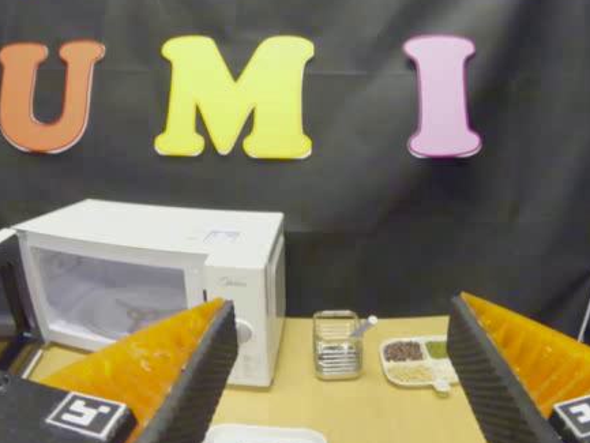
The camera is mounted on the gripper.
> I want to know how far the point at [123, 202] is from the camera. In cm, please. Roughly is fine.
98 centimeters
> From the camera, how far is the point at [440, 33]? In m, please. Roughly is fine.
0.86 meters
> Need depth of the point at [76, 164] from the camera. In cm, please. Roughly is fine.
97 centimeters
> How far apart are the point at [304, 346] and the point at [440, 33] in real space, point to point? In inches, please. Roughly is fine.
32 inches
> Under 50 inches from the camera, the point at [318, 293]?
Yes
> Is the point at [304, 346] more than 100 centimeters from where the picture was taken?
No
